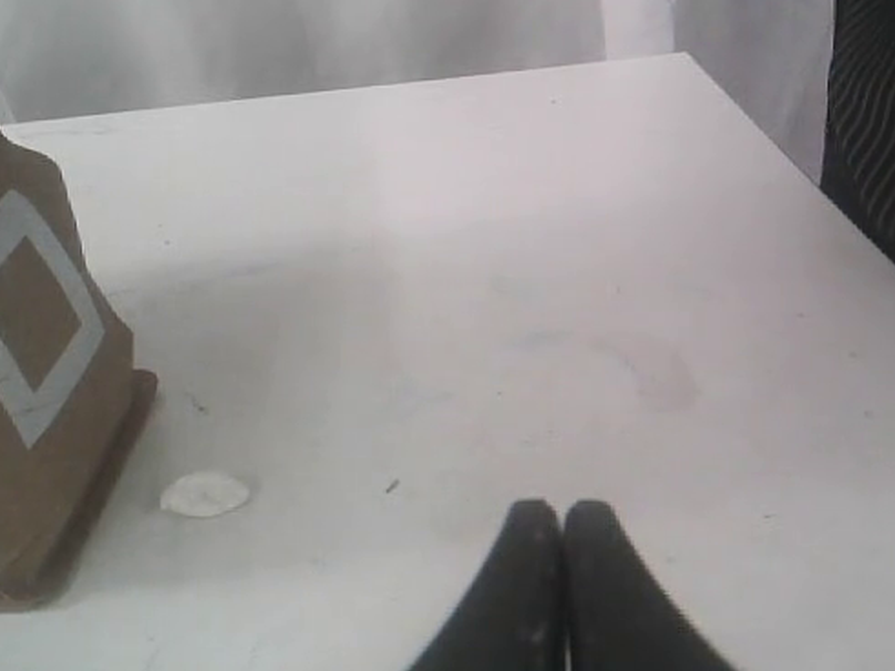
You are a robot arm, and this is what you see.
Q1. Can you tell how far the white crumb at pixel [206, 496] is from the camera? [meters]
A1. about 0.350 m

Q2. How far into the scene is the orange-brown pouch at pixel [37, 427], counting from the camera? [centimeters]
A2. about 31.1 cm

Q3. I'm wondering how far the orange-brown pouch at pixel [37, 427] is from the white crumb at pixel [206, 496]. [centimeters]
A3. about 6.6 cm

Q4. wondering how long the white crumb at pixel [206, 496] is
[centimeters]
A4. about 3.5 cm

